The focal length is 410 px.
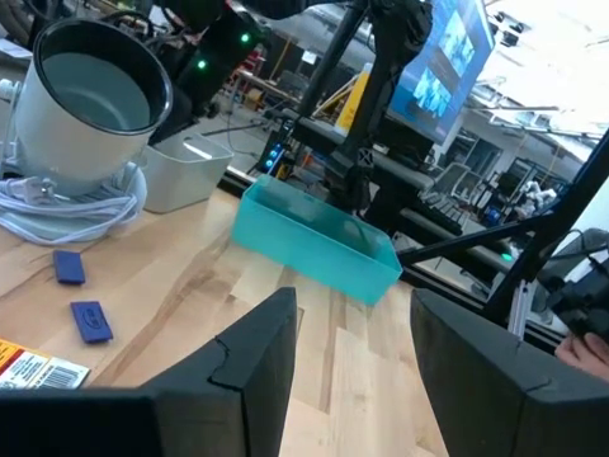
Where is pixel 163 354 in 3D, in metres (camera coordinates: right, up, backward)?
(-0.102, -0.091, -0.298)

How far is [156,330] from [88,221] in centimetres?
16.0

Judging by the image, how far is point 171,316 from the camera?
342 mm

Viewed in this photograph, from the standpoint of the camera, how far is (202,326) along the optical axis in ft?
1.128

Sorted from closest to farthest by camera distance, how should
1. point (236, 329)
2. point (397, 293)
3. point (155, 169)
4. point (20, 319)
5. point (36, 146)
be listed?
point (236, 329), point (20, 319), point (36, 146), point (155, 169), point (397, 293)

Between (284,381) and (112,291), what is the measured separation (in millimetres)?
293

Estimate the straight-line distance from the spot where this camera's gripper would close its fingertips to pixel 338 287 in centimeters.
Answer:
47.5

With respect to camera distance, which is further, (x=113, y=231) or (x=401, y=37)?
(x=401, y=37)

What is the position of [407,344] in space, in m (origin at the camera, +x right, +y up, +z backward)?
(0.128, -0.144, -0.505)

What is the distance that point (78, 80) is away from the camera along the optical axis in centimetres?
39.6

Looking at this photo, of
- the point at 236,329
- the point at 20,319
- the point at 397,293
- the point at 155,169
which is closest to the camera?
the point at 236,329

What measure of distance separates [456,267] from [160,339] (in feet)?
2.366

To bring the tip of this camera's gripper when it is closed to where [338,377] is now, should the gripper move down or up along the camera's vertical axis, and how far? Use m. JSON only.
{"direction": "down", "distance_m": 0.114}

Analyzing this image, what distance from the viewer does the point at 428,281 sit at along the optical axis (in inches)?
29.79

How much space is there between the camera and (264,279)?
0.500m

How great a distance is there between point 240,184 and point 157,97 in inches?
13.95

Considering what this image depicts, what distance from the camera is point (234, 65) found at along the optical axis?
50.4 centimetres

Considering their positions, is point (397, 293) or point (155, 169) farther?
point (397, 293)

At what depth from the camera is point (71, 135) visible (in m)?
0.365

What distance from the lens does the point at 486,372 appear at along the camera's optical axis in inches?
2.61

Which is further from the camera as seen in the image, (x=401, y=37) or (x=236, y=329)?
(x=401, y=37)

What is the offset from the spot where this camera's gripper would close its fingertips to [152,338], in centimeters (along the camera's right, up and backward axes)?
(-12.7, -6.2, -20.1)

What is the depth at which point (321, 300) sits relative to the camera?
20.70 inches

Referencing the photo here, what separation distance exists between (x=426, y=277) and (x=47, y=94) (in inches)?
25.42

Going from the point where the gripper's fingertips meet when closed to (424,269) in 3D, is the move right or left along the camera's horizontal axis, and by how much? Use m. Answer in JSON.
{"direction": "right", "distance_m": 0.217}

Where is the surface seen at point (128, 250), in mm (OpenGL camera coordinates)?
(-178, -22, -421)

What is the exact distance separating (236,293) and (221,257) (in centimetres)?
8.9
